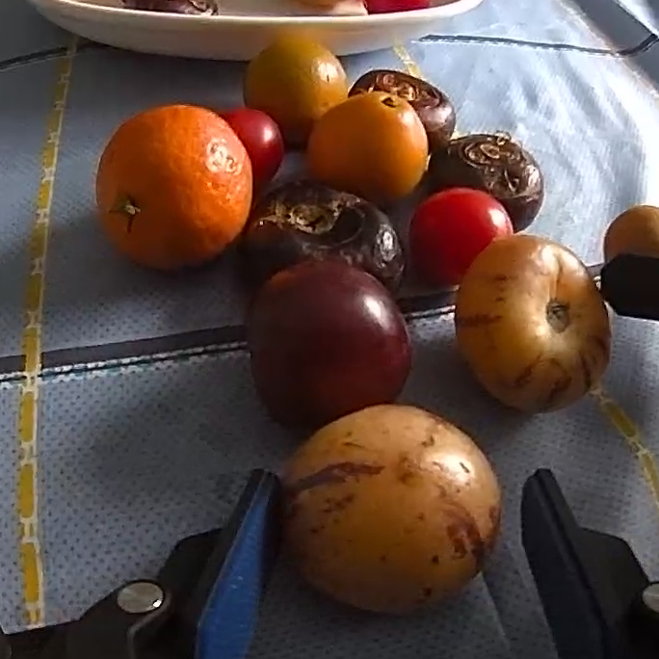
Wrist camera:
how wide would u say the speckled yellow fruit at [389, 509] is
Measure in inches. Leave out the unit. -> 1.6
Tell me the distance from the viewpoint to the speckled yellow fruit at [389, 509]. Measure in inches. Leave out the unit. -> 4.1
